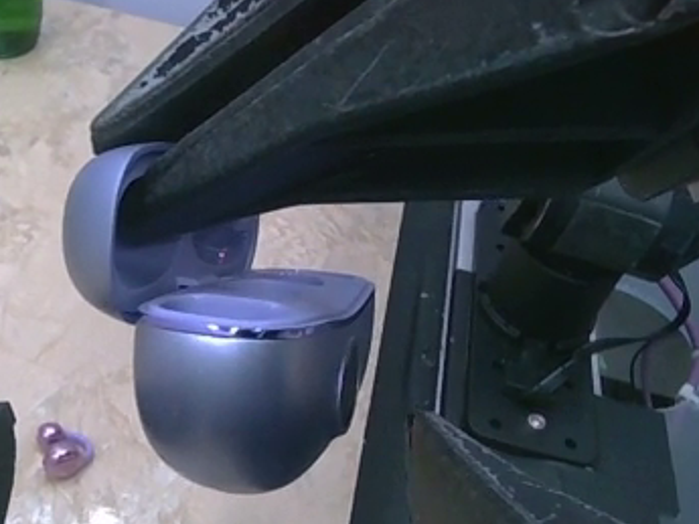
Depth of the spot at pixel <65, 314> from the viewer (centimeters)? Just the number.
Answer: 42.4
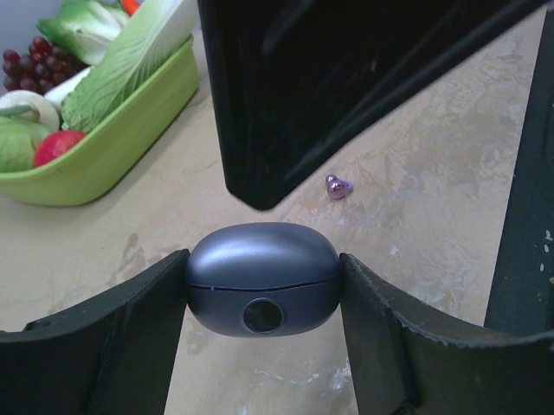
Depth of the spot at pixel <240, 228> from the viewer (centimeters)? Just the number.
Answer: 13.6
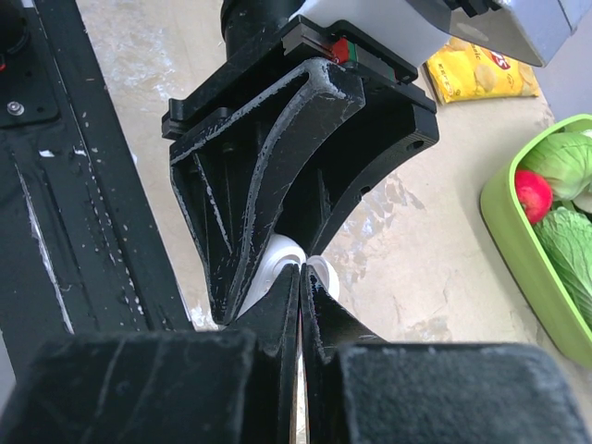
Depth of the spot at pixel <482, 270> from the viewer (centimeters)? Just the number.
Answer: 52.1
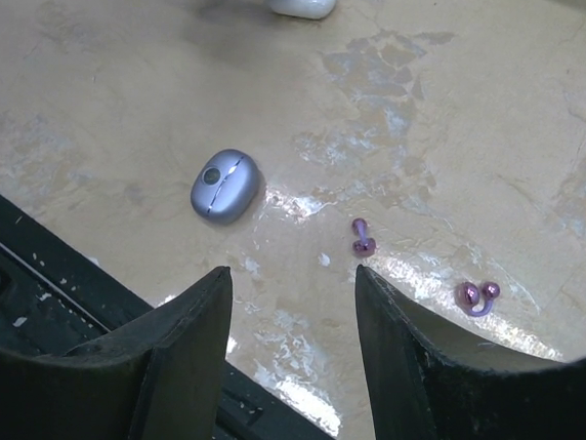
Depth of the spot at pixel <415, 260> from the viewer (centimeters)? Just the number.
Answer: 31.0
